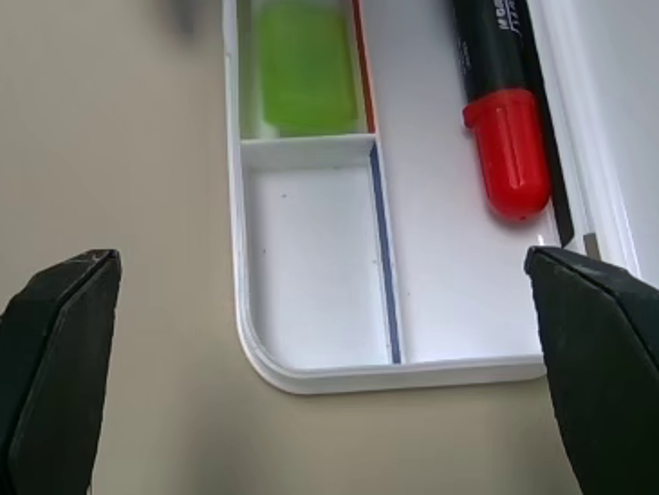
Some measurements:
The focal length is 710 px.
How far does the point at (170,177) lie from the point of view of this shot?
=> The distance from the camera to the point at (170,177) is 19.2 centimeters.
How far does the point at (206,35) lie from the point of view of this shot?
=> The distance from the camera to the point at (206,35) is 20.8 centimeters.
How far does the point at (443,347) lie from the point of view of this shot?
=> The distance from the camera to the point at (443,347) is 18.0 centimeters.
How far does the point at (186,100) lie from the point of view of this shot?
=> The distance from the camera to the point at (186,100) is 20.0 centimeters.
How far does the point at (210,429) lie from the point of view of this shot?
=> The distance from the camera to the point at (210,429) is 17.2 centimeters.
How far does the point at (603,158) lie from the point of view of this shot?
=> The distance from the camera to the point at (603,158) is 18.5 centimeters.
